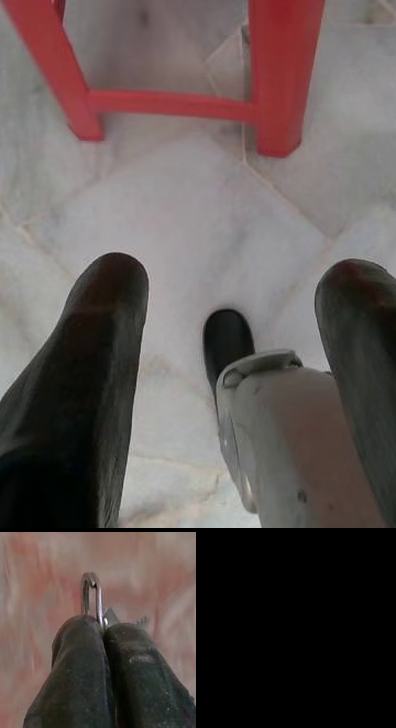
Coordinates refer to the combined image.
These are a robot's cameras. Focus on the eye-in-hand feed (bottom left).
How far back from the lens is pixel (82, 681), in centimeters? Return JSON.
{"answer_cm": 6.2}
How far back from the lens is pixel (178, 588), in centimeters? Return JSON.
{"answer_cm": 41.1}
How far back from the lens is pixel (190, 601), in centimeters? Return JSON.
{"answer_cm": 44.5}
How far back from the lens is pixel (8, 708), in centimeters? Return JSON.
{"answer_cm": 39.6}
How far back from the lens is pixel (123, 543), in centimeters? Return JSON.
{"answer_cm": 31.2}
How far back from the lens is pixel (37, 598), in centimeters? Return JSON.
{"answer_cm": 30.1}
